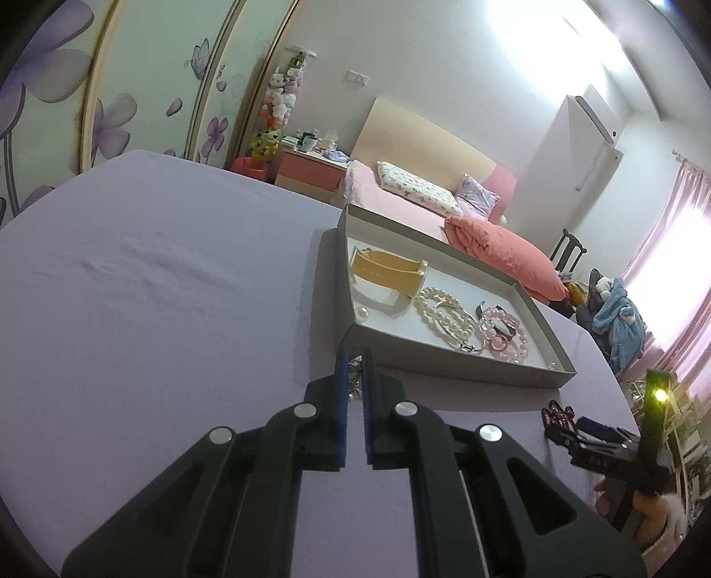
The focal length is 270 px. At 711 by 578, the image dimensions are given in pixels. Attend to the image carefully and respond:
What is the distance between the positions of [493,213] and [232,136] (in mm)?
2282

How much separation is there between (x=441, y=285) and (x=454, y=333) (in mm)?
89

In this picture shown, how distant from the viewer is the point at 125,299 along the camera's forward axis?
0.141m

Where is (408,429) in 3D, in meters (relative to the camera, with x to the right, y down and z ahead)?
(0.016, 0.041, 0.072)

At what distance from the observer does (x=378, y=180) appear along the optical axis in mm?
1800

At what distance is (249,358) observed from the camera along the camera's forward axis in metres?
0.159

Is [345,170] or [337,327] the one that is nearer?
[337,327]

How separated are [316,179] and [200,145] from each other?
84.0 cm

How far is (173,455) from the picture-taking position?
0.094 metres

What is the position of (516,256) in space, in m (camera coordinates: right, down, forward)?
(0.810, -0.168, 1.188)

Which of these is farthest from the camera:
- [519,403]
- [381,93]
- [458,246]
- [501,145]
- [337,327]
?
[501,145]

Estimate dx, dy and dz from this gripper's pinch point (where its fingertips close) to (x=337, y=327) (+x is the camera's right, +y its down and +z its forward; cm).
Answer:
(-1.3, -0.6, 7.5)

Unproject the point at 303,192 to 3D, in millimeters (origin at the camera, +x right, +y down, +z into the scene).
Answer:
(-363, -692, 1830)

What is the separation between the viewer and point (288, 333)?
0.188 meters

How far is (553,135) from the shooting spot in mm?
1784

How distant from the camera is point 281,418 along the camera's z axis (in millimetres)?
74

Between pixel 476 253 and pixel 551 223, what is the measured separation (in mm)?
2018

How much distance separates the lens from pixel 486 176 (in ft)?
6.681

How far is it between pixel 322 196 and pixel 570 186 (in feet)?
8.556

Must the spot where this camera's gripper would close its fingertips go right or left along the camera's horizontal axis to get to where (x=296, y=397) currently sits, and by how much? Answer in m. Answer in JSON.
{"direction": "left", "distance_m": 0.035}

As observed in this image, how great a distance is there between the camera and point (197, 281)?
18.4 centimetres

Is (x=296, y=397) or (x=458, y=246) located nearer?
(x=296, y=397)

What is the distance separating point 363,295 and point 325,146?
1.887 m

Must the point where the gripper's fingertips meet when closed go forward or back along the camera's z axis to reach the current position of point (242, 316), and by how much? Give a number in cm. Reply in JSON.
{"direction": "forward", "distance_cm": 5.0}

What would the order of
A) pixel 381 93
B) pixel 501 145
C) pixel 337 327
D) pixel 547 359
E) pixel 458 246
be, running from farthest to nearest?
pixel 501 145 → pixel 381 93 → pixel 458 246 → pixel 547 359 → pixel 337 327

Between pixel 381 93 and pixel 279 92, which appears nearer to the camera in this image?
pixel 279 92

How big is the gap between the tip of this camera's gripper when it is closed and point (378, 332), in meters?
0.047
